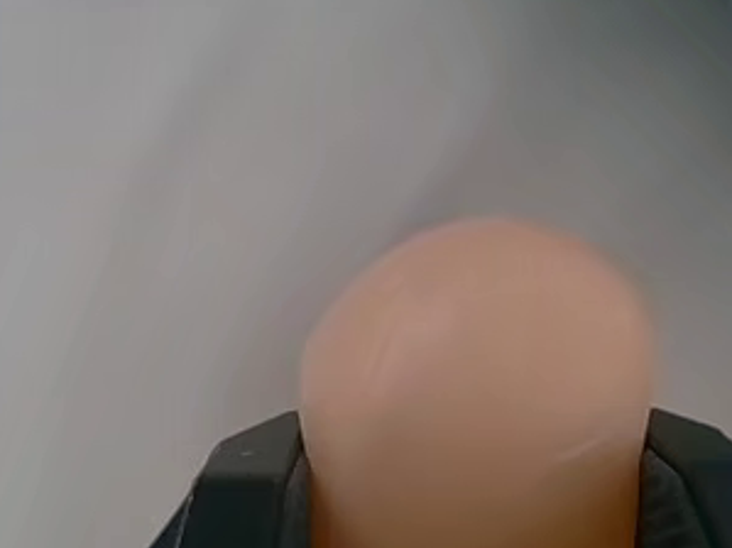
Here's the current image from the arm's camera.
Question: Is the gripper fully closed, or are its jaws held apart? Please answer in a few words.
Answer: Partly open, jaws held apart.

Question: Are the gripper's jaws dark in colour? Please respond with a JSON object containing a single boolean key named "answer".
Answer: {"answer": true}

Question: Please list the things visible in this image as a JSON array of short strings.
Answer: ["smooth, rounded, peach-coloured object", "two dark gripper jaws", "plain grey surface"]

Question: Estimate the distance from the camera to the point at 576,363.
Answer: 3.2 in

Question: please estimate depth for the point at 334,314
Answer: 3.6 in

Question: I'd like the distance from the camera to the point at 473,461.
Answer: 3.1 in

